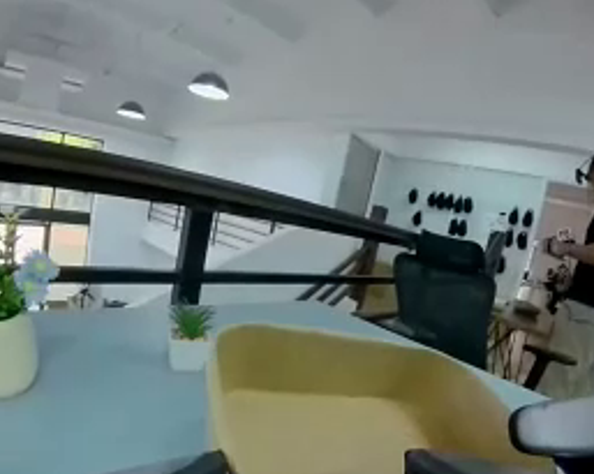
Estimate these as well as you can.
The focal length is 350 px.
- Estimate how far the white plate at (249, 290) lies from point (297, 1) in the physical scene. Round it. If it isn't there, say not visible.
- not visible
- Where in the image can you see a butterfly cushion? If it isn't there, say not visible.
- not visible
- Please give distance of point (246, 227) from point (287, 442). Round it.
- 5.7 m
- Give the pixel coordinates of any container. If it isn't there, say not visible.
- (333, 438)
